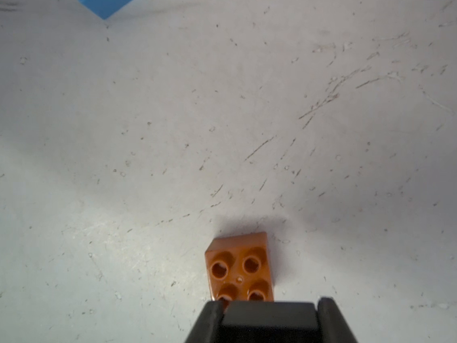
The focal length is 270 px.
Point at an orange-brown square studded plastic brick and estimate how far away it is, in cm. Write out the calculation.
Position in the image: (235, 255)
Endpoints: (207, 273), (269, 266)
Span in the image = √((269 - 207)² + (273 - 266)²) = 62 px
Actual span ≈ 3.1 cm
Distance = focal length · actual span / span in the image = 270 · 3.1 / 62 = 13.5 cm
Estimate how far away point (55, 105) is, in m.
0.157
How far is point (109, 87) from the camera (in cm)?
15.6
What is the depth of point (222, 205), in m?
0.157
